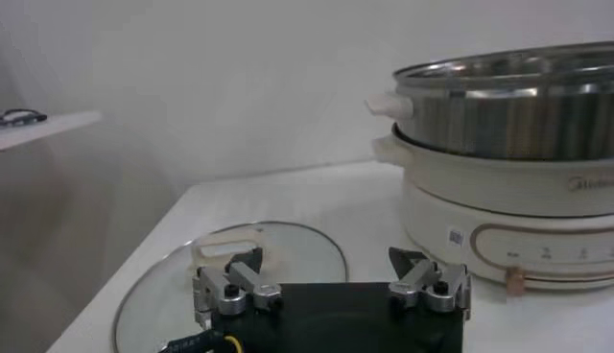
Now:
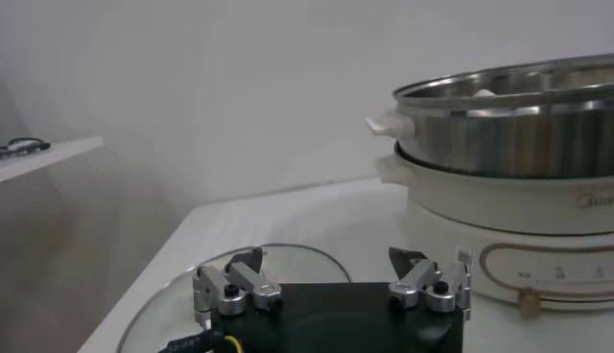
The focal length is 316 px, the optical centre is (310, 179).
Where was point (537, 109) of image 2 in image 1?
[535, 91]
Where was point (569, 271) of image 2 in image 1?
[555, 252]
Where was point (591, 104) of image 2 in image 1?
[588, 87]
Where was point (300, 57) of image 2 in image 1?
[302, 35]
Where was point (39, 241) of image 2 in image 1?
[37, 213]
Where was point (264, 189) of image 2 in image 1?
[261, 168]
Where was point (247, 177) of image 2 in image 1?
[245, 156]
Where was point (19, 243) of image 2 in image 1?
[17, 214]
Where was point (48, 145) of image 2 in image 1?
[45, 117]
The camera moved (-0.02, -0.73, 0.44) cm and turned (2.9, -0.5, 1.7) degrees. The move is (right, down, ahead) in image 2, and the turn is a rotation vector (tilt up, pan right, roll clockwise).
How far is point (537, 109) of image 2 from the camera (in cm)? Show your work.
Same point in image 1: (535, 91)
Lens distortion: small
With the camera's turn undone = (535, 91) rotated by (-2.9, 0.5, -1.7) degrees = (534, 101)
Parallax in y = 101 - 109 = -8 px, too small to triangulate
Estimated depth ≈ 24.5 cm
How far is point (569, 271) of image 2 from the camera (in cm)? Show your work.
Same point in image 1: (555, 252)
Lens distortion: small
With the camera's turn undone = (555, 252) rotated by (-2.9, 0.5, -1.7) degrees = (565, 262)
Parallax in y = 262 - 271 = -9 px, too small to triangulate
Estimated depth ≈ 28.0 cm
